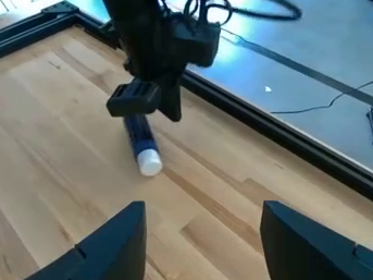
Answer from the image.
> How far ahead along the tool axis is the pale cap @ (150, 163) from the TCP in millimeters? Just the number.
304
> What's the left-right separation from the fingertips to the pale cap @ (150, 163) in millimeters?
left 42
